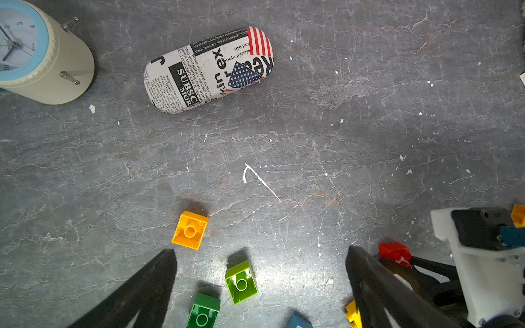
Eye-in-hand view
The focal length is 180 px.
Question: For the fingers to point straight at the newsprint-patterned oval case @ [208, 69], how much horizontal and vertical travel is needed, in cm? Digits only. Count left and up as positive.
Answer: +6.2, +7.7

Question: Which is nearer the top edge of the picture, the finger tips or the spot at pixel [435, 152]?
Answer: the spot at pixel [435, 152]

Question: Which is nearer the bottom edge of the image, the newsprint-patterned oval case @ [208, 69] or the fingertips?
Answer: the fingertips

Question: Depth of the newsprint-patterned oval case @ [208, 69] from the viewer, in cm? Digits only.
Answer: 21.3

